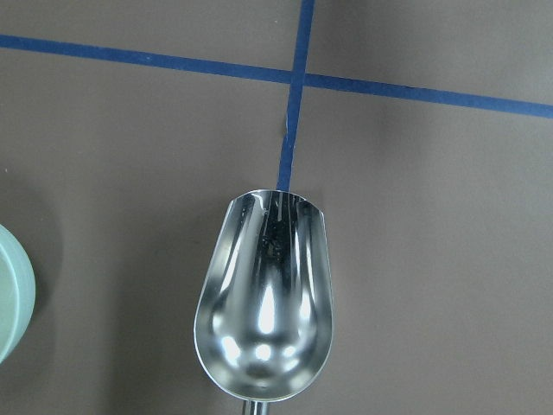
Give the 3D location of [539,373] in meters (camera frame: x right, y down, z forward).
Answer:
(0.212, 0.135, 0.322)

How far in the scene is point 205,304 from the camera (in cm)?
29.2

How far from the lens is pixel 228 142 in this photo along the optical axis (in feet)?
1.05

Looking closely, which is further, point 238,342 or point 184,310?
point 184,310

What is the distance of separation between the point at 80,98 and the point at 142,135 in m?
0.06

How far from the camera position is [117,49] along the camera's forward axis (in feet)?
1.05

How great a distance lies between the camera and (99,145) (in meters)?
0.32

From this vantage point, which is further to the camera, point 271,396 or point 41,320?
point 41,320

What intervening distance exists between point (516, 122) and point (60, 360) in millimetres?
415

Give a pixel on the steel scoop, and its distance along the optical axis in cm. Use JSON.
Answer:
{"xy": [265, 303], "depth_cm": 28.7}

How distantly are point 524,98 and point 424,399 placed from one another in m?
0.26

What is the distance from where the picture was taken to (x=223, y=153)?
1.056ft

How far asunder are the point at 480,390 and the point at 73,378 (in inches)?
12.95

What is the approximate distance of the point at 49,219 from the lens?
0.32m

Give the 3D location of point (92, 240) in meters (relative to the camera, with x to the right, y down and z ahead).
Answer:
(-0.149, 0.028, 0.322)

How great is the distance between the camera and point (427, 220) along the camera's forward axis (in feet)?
1.05

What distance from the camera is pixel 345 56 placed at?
321mm
